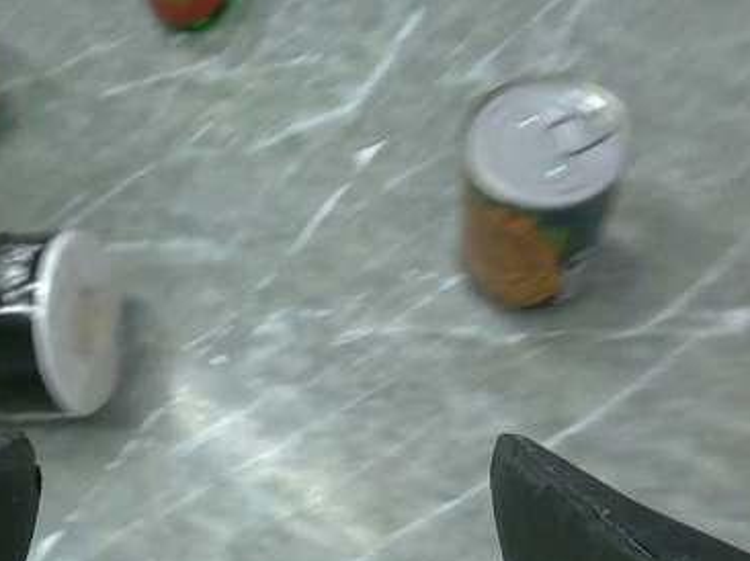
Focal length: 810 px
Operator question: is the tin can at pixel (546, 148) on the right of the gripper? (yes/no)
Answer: yes
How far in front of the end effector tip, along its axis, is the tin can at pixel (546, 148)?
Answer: 22.4 cm
